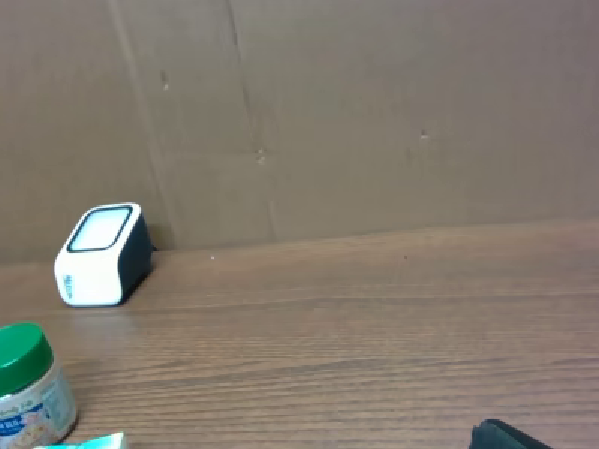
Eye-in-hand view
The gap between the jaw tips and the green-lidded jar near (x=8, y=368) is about 299mm.
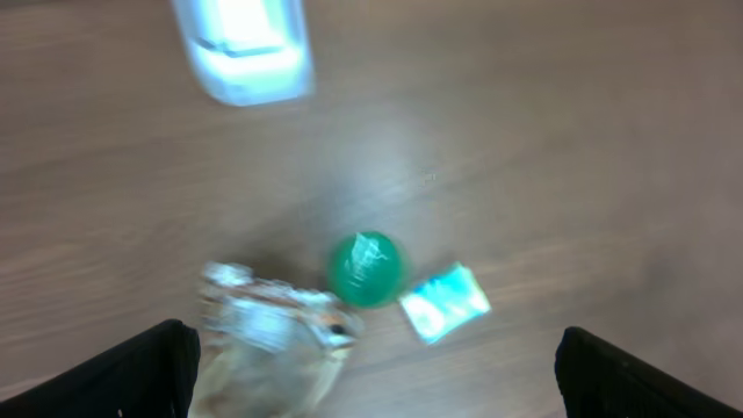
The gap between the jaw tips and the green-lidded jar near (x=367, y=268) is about 225mm.
